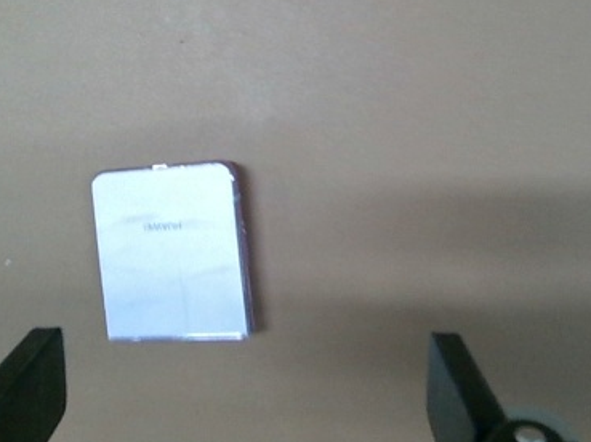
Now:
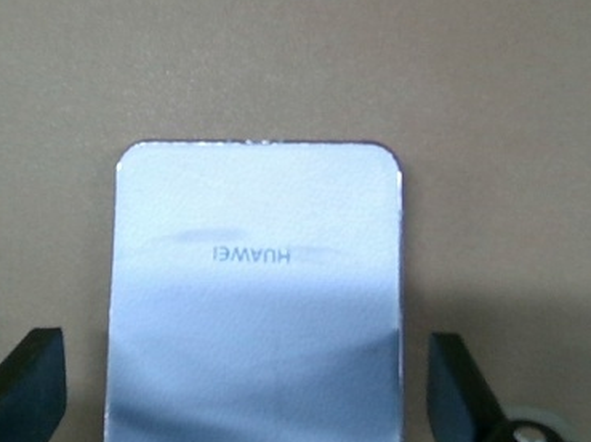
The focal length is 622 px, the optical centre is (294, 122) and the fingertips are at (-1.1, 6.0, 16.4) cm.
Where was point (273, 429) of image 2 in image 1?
[183, 311]
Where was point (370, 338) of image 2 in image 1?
[225, 262]
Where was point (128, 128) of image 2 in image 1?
[97, 161]
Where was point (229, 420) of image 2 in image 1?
[163, 308]
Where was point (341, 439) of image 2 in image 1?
[217, 313]
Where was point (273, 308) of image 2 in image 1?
[176, 251]
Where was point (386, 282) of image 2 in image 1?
[230, 234]
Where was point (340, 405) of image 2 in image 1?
[214, 297]
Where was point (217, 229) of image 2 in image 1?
[144, 215]
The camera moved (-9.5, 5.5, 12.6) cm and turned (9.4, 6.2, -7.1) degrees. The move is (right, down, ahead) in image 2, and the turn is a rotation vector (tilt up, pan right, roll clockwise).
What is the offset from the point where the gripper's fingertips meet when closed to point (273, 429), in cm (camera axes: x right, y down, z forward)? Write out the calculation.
Same point in image 1: (183, 311)
Lens distortion: small
Without the rotation = (183, 311) rotated by (-9.4, -6.2, 7.1) degrees = (70, 415)
Parallax in x = 70 − 273 = -203 px
Pixels from centre = 70 − 294 = -224 px
Depth = (focal length × move right − pixels from centre × move ahead) ÷ parallax = (622 × (-9.5) − (-224) × 12.6) ÷ (-203) = (-5909 − (-2822.4)) ÷ (-203) = -3086.6 ÷ (-203) = 15.2 cm
Right of the camera = (x − centre x) × depth ÷ focal length = (273 − 294) × 15.2 ÷ 622 = -0.5 cm
Down from the camera = (y − centre y) × depth ÷ focal length = (429 − 122) × 15.2 ÷ 622 = 7.5 cm
Offset = (right, down, depth) − fingertips = (-0.5, 7.5, 15.2) − (-1.1, 6.0, 16.4) = (0.6, 1.5, -1.2) cm
Between the fingers? maybe
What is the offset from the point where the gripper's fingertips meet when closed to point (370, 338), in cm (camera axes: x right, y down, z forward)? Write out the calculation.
Same point in image 1: (225, 262)
Lens distortion: small
Without the rotation = (225, 262) rotated by (-9.4, -6.2, 7.1) degrees = (126, 363)
Parallax in x = 126 − 370 = -244 px
Pixels from centre = 126 − 294 = -168 px
Depth = (focal length × move right − pixels from centre × move ahead) ÷ parallax = (622 × (-9.5) − (-168) × 12.6) ÷ (-244) = (-5909 − (-2116.8)) ÷ (-244) = -3792.2 ÷ (-244) = 15.5 cm
Right of the camera = (x − centre x) × depth ÷ focal length = (370 − 294) × 15.5 ÷ 622 = 1.9 cm
Down from the camera = (y − centre y) × depth ÷ focal length = (338 − 122) × 15.5 ÷ 622 = 5.4 cm
Offset = (right, down, depth) − fingertips = (1.9, 5.4, 15.5) − (-1.1, 6.0, 16.4) = (3.0, -0.6, -0.9) cm
Between the fingers? maybe
